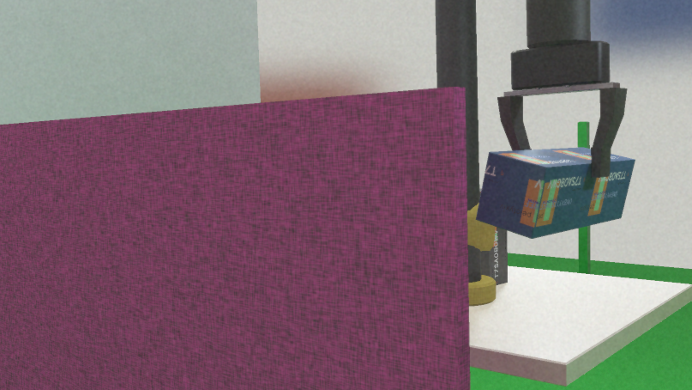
How far is the box at (550,191) located from the point at (502,278)? Use meters.
~0.700 meters
From where this photo was taken, how far away is the box at (550,191)? Use meters.
~0.686 meters
Tell me the distance from the viewpoint to the point at (419,100). Use meters.
~0.668 meters
Find the distance between the point at (508,165) and the camera. Use meters.
~0.695 meters
farther from camera: the point at (491,234) or the point at (508,280)?
The point at (508,280)
Depth estimate for the point at (502,278), please. Use meters.
~1.359 meters
Tell me how far into the scene the point at (478,282) sits, measured from the camera. Use meters.
~1.208 meters
